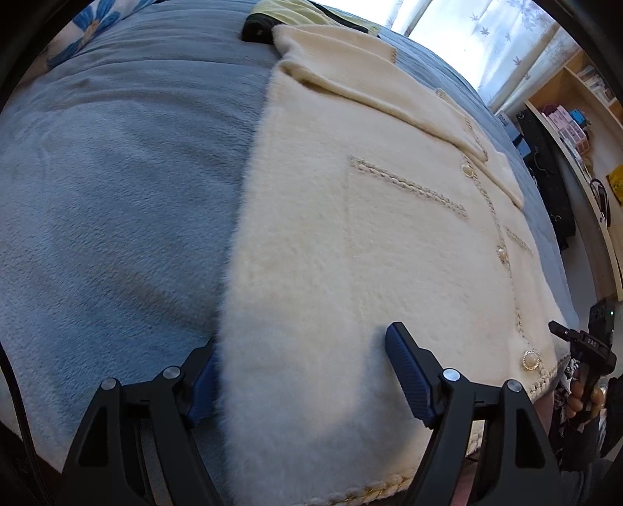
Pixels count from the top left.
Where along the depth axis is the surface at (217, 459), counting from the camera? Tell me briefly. Around 3.1 inches.
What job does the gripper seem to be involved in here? It seems to be folding or arranging a piece of clothing on a bed.
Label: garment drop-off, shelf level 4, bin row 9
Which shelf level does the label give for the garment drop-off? The label gives shelf level 4.
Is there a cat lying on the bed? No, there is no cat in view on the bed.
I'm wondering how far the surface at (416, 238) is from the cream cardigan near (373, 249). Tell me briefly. Best guess: 1.8 inches.
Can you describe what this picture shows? A cream, fuzzy garment with chain-like trim and round buttons lies partly folded on a blue bedspread, with black gripper jaws in front and shelves and a curtained window behind.
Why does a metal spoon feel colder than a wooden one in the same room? Metal conducts heat away from your hand faster than wood does.
